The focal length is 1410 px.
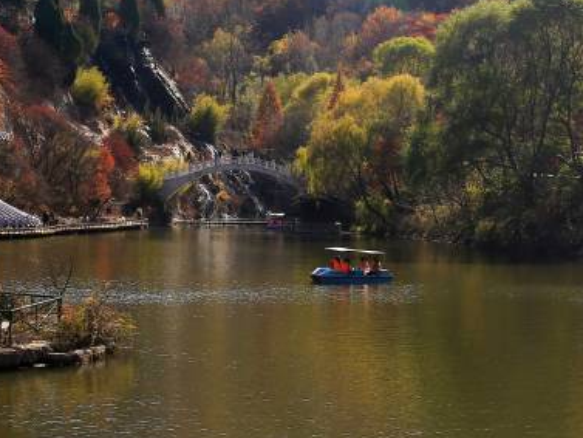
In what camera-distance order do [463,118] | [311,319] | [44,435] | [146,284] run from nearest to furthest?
1. [44,435]
2. [311,319]
3. [146,284]
4. [463,118]

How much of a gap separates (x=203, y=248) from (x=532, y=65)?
20980mm

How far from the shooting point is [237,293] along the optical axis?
49.7m

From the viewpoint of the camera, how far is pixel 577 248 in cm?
7447

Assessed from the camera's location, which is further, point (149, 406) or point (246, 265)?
point (246, 265)

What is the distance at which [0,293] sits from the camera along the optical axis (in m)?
33.3

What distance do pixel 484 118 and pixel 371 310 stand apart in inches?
1404

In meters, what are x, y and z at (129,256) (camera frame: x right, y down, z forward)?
(-7.94, 1.82, 68.90)

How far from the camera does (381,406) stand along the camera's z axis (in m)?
27.5

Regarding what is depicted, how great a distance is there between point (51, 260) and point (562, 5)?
1282 inches

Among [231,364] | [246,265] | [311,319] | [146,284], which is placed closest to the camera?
[231,364]

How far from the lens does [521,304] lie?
155ft

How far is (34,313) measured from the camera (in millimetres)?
32960

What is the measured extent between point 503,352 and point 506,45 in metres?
46.2

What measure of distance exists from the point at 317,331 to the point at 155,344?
5.44 metres

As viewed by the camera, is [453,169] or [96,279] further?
[453,169]

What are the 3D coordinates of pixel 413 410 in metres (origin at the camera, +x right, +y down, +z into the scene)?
(2.35, 3.69, 27.09)

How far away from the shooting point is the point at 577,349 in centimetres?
3602

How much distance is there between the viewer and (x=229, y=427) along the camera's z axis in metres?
25.2

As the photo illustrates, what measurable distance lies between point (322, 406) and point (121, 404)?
12.7 ft

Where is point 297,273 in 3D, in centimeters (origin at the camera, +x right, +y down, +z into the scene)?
(27, 234, 6095)

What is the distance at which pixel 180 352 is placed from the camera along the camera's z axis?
1347 inches

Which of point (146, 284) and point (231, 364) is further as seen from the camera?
point (146, 284)
